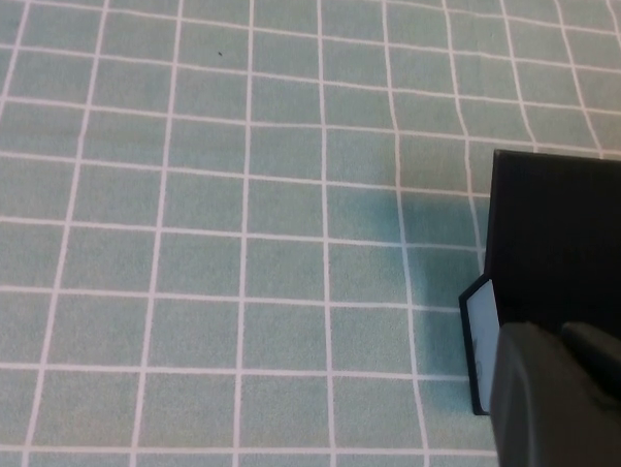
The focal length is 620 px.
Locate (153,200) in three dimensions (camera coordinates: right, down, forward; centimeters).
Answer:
(-9.3, -1.9, 37.2)

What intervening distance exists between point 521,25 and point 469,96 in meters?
0.093

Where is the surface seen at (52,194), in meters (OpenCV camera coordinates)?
(-0.149, -0.022, 0.364)

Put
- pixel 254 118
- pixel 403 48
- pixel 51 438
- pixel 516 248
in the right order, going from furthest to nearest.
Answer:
1. pixel 403 48
2. pixel 254 118
3. pixel 516 248
4. pixel 51 438

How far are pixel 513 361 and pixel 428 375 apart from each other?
253 millimetres

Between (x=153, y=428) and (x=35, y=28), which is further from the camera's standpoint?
(x=35, y=28)

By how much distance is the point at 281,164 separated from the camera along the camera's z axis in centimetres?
39.8

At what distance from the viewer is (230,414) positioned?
32.0 cm

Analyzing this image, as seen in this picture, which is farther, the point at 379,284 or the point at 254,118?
the point at 254,118

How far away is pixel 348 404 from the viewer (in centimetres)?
33.1

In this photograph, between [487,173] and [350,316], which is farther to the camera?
[487,173]

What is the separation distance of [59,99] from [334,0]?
21.2 cm

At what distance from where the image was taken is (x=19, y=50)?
40.9 centimetres

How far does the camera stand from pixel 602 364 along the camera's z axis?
9.4 centimetres

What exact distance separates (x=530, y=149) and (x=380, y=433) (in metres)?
0.227

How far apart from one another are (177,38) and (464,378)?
0.290m

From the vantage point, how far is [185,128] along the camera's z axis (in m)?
0.400

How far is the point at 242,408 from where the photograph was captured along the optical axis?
1.058 feet

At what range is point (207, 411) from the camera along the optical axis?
319mm

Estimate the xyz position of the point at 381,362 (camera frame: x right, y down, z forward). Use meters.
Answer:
(0.039, 0.071, 0.345)

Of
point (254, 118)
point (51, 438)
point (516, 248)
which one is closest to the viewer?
point (51, 438)

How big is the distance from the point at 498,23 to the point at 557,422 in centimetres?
46.8

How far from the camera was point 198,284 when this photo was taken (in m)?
0.351
